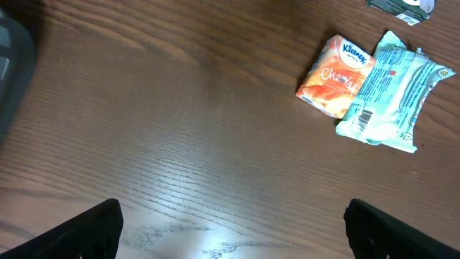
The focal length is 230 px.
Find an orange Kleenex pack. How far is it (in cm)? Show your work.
Pixel: (343, 65)
Edge pixels: (317, 107), (355, 46)
Size in the image = √((355 − 317)² + (107 − 46)²) = 72 px
Real size ≈ 7.4 cm
Distance from the camera = focal length × real size / size in the image = 230 × 7.4 / 72 = 23.6 cm
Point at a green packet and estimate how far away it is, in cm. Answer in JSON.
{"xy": [377, 122], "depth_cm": 24.8}
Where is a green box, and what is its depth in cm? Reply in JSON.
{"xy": [412, 11], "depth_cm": 24.8}
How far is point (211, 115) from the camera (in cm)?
26.6
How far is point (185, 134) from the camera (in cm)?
26.6
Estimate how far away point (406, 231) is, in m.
0.066
